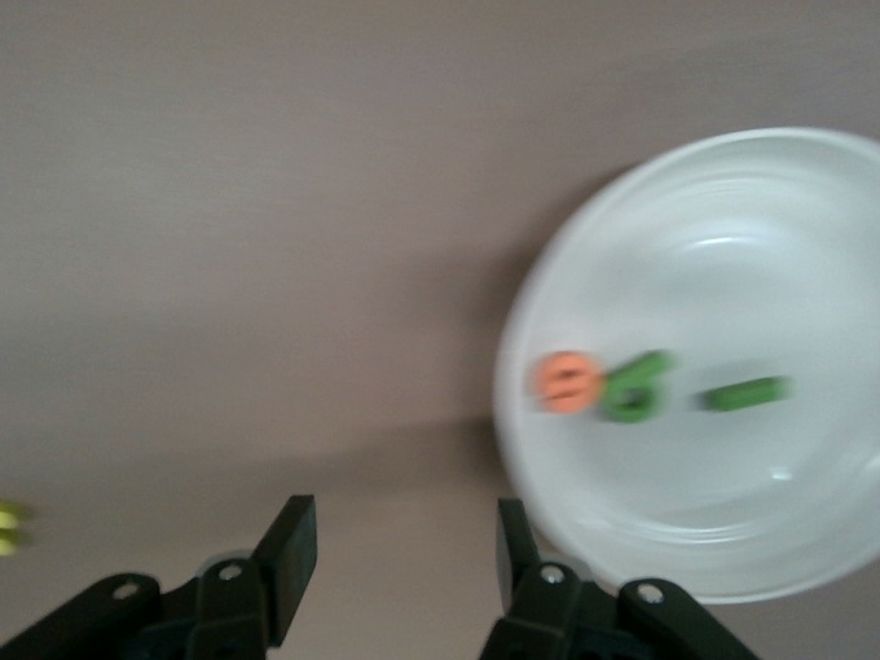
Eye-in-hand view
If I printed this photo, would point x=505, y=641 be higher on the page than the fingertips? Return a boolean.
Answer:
false
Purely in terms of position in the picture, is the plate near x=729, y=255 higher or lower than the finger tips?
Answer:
higher
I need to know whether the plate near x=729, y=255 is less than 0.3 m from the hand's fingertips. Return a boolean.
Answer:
true
